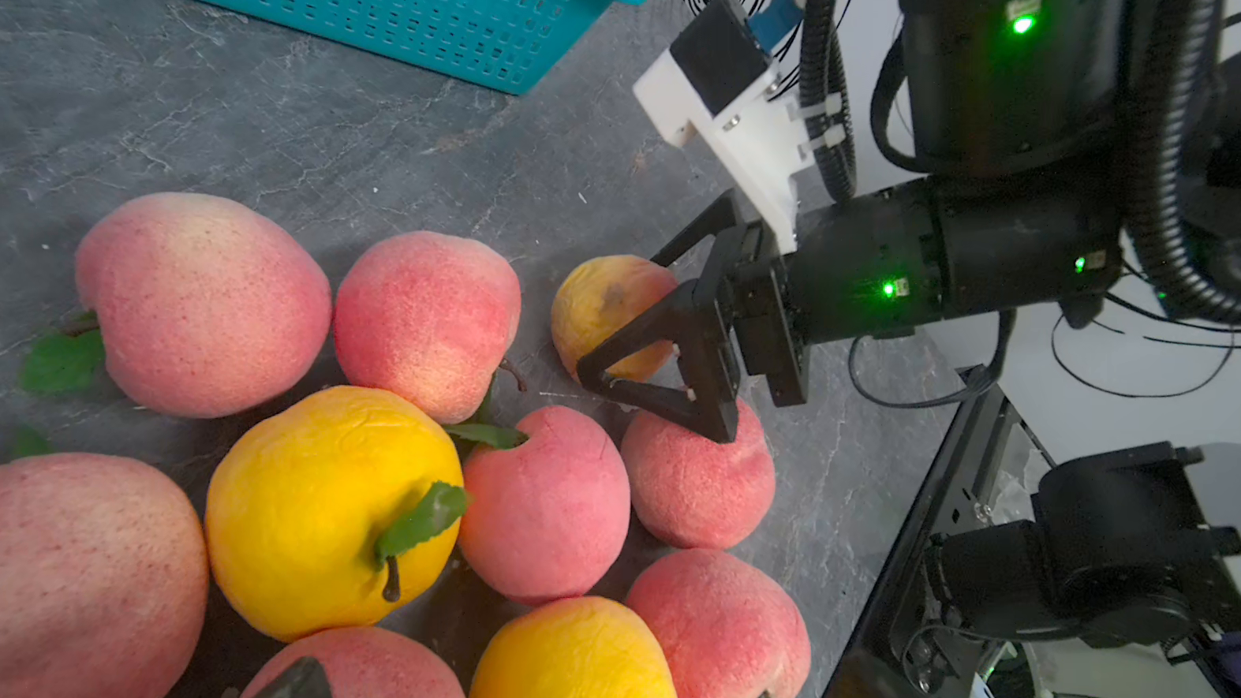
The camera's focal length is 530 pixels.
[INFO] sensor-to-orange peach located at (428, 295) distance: 0.198 m
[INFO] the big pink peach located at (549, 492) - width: 0.069 m
